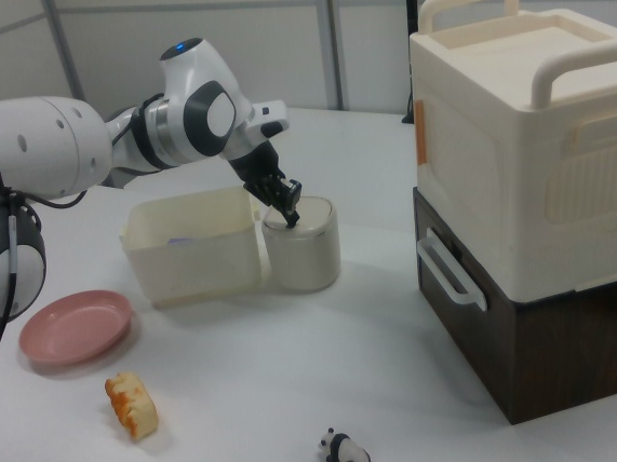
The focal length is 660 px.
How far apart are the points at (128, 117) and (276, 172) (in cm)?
24.7
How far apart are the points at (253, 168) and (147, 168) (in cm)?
16.9
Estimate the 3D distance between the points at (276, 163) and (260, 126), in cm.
8.0
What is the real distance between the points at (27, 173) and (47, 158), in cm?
2.5
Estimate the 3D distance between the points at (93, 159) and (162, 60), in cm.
28.3
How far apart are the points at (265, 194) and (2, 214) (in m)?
0.559
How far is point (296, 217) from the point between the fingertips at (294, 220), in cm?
1.6
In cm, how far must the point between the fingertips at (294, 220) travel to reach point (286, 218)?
2.0
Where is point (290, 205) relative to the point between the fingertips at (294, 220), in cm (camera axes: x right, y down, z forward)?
-0.5, -2.2, -6.5
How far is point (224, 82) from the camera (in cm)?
94.6
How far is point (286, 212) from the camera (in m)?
1.132
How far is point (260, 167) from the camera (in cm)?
103.8
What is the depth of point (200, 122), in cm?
87.8
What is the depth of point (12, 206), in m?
0.601
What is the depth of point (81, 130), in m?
0.684
